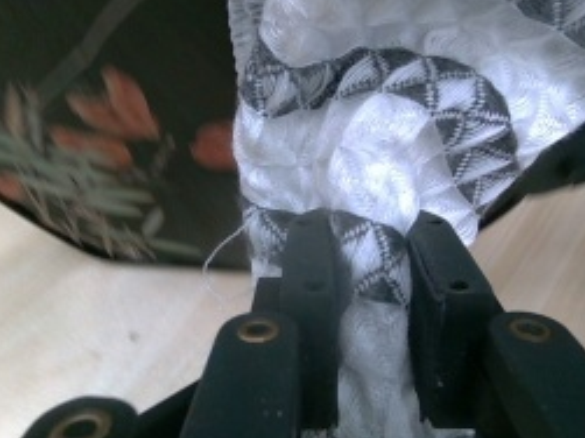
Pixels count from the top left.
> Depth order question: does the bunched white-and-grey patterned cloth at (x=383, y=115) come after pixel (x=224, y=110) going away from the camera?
no
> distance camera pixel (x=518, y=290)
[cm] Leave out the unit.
22.5
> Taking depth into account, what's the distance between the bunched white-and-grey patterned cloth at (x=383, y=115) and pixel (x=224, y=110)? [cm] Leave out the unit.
5.5
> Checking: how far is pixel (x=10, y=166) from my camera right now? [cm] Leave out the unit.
15.0
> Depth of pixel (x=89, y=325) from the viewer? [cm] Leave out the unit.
19.7
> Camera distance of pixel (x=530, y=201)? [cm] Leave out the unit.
24.3
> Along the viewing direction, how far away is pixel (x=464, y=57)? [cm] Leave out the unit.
8.9
